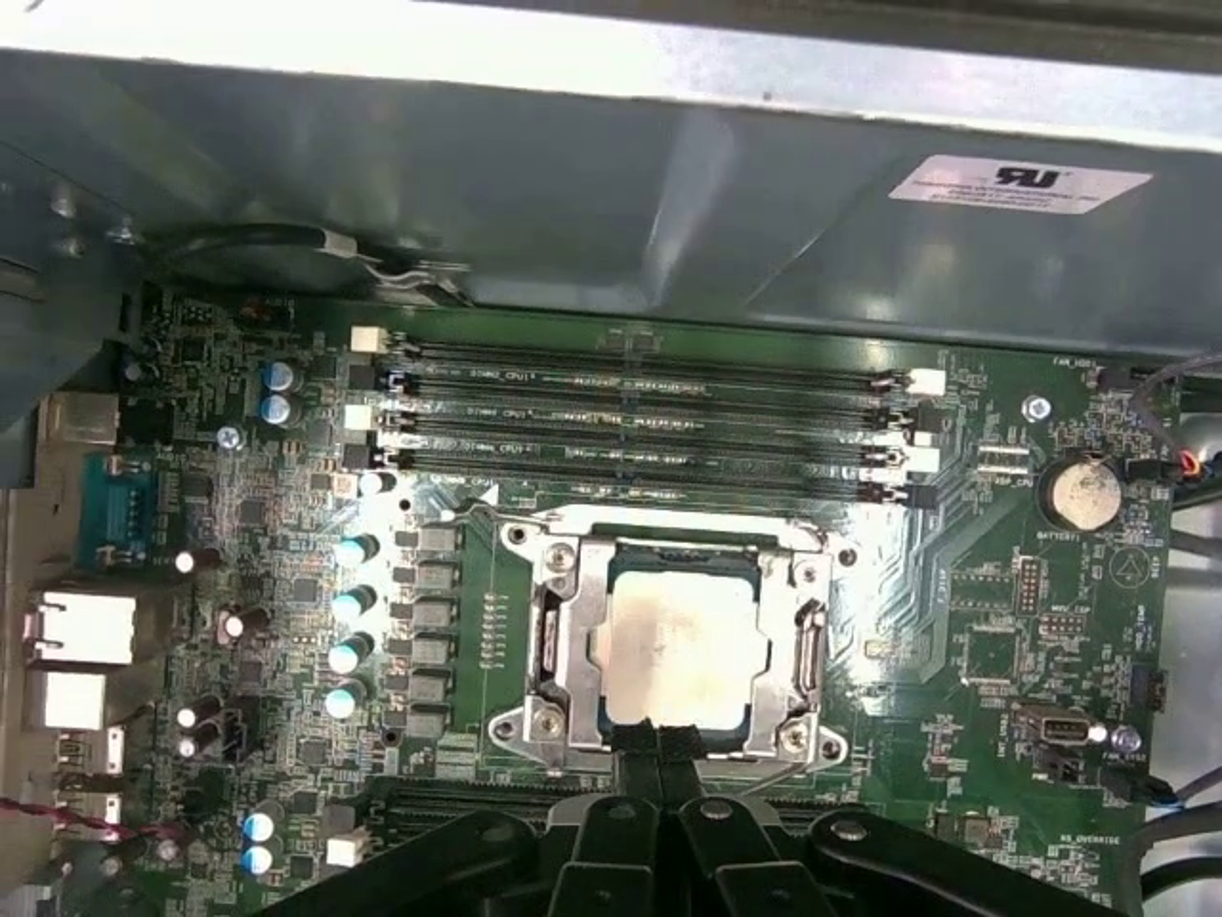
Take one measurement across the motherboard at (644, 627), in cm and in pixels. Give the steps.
Real span ≈ 30.5 cm
Edges: (43, 597), (1158, 654)
Apparent span = √((1158 - 43)² + (654 - 597)²) = 1116 px
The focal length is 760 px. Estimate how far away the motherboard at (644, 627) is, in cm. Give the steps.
Depth = focal length × real span / apparent span = 760 × 30.5 / 1116 = 20.8 cm
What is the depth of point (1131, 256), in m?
0.133
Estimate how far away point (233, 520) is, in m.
0.214
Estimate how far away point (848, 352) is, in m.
0.215
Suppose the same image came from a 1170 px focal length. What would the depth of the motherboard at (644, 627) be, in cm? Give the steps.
Depth = focal length × real span / apparent span = 1170 × 30.5 / 1116 = 32.0 cm
